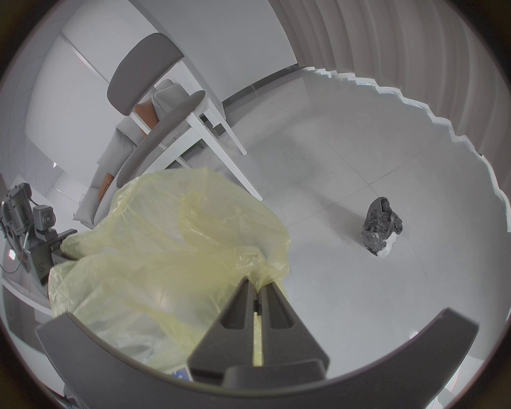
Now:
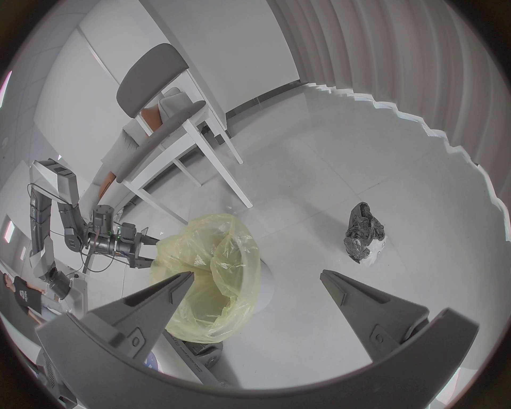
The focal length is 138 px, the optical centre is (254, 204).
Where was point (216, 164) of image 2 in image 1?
[223, 157]
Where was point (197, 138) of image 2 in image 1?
[202, 132]
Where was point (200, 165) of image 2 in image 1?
[201, 158]
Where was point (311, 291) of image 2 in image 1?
[329, 284]
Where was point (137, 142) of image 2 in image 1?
[133, 140]
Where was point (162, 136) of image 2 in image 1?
[163, 134]
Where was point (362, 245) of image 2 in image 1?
[380, 238]
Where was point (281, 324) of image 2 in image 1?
[301, 317]
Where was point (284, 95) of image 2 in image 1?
[282, 81]
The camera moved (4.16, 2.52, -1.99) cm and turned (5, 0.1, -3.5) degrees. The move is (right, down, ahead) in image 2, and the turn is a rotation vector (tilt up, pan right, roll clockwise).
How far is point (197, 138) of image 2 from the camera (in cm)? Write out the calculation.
Same point in image 1: (202, 132)
Lens distortion: too large to triangulate
Estimated depth ≈ 35.8 cm
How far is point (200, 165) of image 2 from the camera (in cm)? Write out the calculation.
Same point in image 1: (201, 158)
Lens distortion: small
Without the rotation = (201, 158) rotated by (-5, -0.1, 3.5) degrees = (205, 168)
Disparity in x = 205 - 200 = 5 px, too small to triangulate
Estimated depth ≈ 115.2 cm
